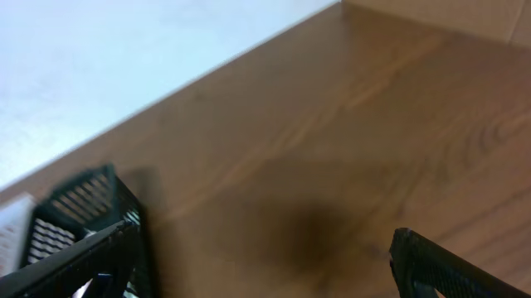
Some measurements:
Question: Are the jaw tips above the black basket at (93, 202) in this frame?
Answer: No

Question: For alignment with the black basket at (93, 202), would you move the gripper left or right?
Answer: Left

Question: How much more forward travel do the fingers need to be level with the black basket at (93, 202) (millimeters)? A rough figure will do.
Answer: 259 mm

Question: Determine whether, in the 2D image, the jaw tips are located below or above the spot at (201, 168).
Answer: Below

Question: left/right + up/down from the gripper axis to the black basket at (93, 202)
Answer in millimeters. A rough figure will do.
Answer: Left 258 mm / down 172 mm

